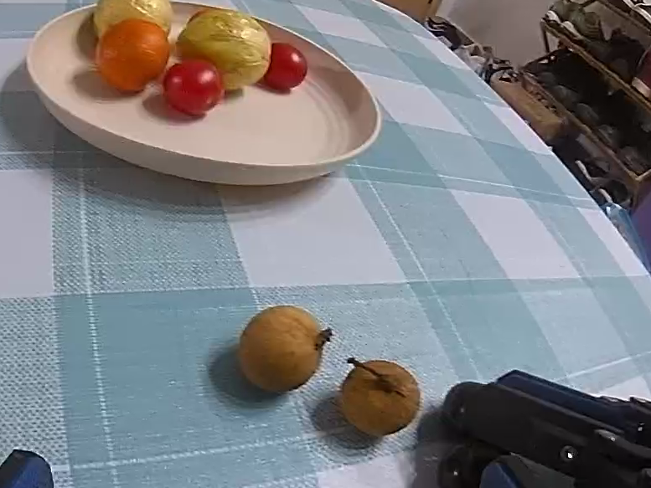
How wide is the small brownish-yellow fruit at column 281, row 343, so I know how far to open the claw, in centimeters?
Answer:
2.6
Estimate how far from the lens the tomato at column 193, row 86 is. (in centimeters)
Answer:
23.9
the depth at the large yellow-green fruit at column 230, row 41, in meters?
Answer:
0.248
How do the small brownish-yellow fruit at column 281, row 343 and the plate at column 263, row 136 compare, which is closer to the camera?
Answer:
small brownish-yellow fruit
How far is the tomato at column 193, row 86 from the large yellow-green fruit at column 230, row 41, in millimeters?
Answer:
37
